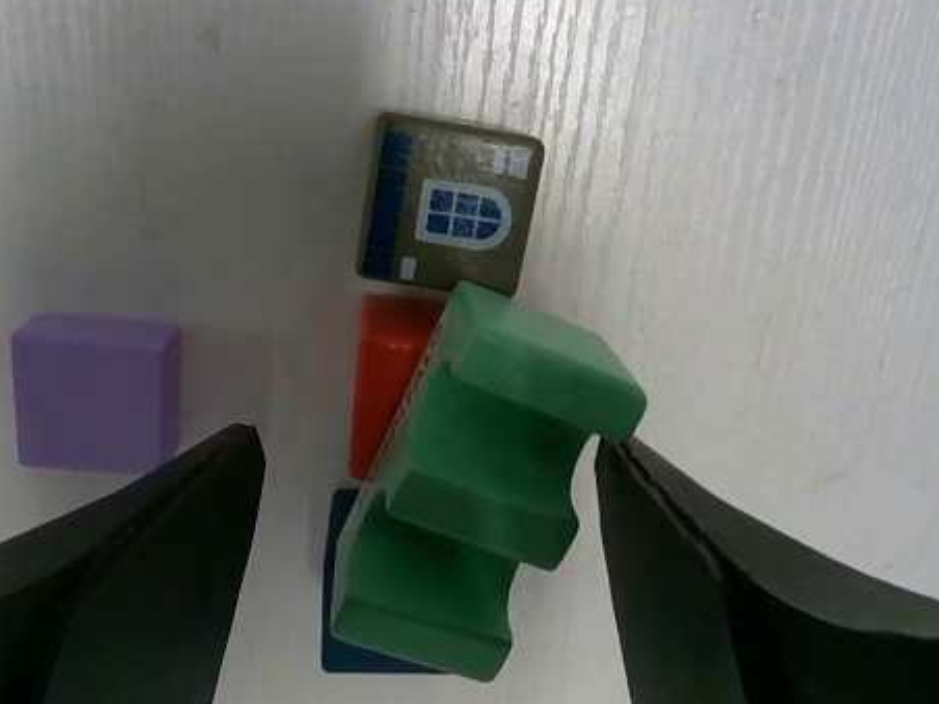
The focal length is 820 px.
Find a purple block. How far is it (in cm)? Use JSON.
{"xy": [94, 376], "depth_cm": 16.3}
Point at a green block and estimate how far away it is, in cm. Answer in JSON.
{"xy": [468, 495], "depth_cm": 12.7}
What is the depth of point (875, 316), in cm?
18.8
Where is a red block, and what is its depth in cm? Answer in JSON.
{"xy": [399, 325], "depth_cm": 15.7}
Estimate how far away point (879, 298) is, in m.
0.186
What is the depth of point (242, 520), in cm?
13.8
